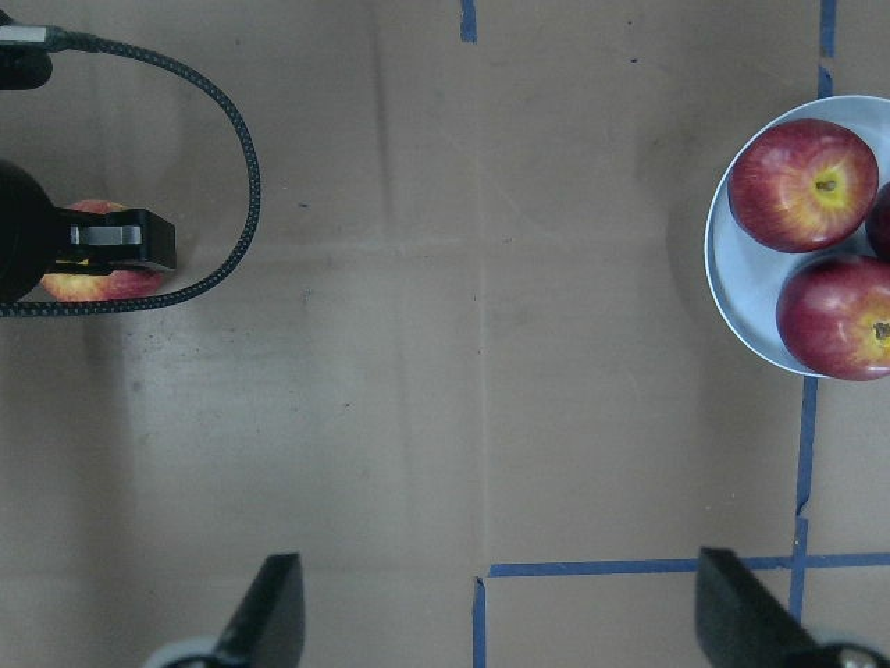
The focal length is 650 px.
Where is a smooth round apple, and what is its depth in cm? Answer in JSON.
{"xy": [804, 180], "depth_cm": 36.5}
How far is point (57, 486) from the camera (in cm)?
46.8
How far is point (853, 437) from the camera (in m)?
0.462
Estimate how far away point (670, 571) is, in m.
0.478
